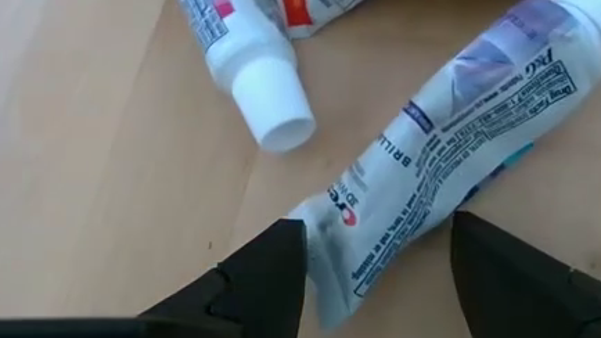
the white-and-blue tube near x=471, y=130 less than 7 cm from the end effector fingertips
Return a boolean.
true

